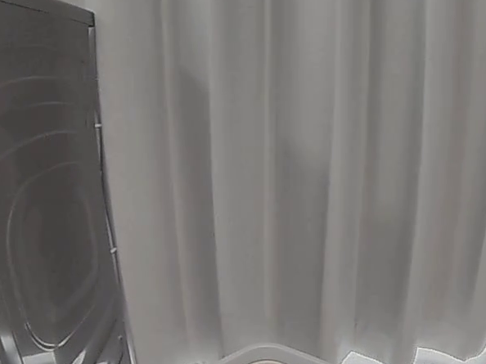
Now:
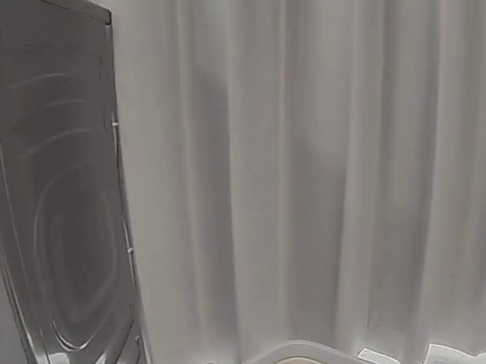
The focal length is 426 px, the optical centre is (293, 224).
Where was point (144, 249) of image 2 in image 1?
[128, 250]
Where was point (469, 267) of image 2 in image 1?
[457, 270]
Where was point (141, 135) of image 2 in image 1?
[125, 136]
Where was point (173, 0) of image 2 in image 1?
[157, 2]
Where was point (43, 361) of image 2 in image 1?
[18, 359]
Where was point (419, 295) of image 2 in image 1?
[405, 299]
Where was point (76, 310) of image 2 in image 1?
[54, 309]
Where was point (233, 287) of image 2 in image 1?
[217, 288]
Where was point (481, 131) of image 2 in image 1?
[470, 132]
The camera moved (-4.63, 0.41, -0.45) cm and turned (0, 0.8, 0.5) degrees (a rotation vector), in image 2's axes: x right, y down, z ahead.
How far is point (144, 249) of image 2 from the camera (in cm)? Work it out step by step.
Same point in image 1: (128, 250)
Lens distortion: too large to triangulate
Depth by eye ≈ 84.0 cm
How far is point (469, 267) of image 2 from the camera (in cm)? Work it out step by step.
Same point in image 1: (457, 270)
Lens distortion: too large to triangulate
Depth by eye ≈ 98.3 cm
